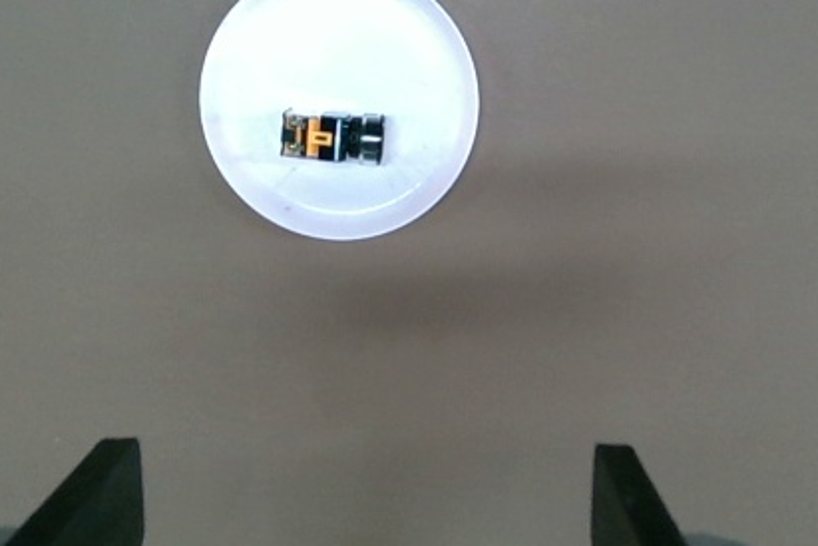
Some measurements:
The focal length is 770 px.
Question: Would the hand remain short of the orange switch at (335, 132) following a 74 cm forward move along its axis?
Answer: No

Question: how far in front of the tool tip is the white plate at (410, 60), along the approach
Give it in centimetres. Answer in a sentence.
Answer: The white plate at (410, 60) lies ahead of the gripper tips, along the gripper axis, by 37.2 cm.

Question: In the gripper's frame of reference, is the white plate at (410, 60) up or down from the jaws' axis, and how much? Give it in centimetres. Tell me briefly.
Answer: It's 10.0 cm up in the gripper's frame.

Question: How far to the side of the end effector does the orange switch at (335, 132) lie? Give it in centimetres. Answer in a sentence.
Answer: Laterally, the orange switch at (335, 132) lies away from the gripper tips by 4.6 cm left.

